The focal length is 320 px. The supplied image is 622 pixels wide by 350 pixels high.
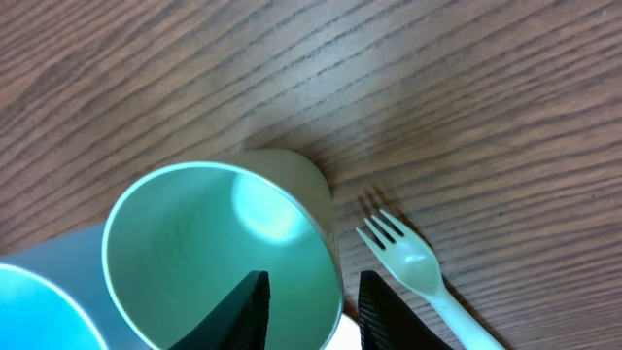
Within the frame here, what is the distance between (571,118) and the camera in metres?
0.146

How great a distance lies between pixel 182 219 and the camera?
0.451 ft

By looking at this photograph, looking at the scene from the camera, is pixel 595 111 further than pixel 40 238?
No

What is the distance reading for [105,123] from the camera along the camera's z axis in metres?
0.183

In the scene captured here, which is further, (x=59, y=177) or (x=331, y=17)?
(x=59, y=177)

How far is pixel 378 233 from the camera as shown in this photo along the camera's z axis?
168 millimetres

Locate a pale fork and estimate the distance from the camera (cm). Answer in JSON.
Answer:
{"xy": [407, 258], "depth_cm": 16.5}

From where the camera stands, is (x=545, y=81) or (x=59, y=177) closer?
(x=545, y=81)

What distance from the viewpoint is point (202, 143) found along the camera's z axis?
0.580 feet

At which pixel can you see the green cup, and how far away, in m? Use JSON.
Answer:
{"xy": [194, 242], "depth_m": 0.144}

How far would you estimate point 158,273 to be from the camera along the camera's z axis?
120mm

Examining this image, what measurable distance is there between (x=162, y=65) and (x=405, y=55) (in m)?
0.127

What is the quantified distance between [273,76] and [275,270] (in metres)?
0.099

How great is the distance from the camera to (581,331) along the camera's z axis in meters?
0.169

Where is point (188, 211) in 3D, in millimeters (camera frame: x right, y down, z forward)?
(-54, 17, 141)

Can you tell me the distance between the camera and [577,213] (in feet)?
0.509

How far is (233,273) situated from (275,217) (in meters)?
0.039

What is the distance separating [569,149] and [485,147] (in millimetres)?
38

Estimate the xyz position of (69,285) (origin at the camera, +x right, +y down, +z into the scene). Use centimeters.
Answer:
(-8.4, 3.9, 11.0)
